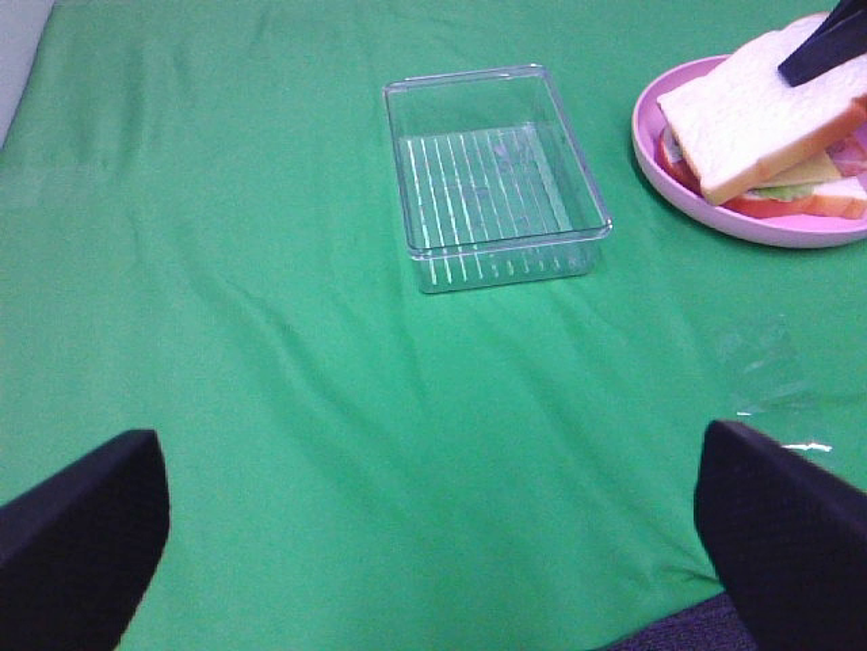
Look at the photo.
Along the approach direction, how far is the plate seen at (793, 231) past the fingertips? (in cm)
The plate seen at (793, 231) is 32.7 centimetres ahead.
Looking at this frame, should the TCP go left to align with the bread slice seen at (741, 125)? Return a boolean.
false
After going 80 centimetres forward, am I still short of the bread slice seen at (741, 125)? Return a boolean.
false
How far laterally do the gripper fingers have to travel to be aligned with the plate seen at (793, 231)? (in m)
0.244 metres to the right, approximately.
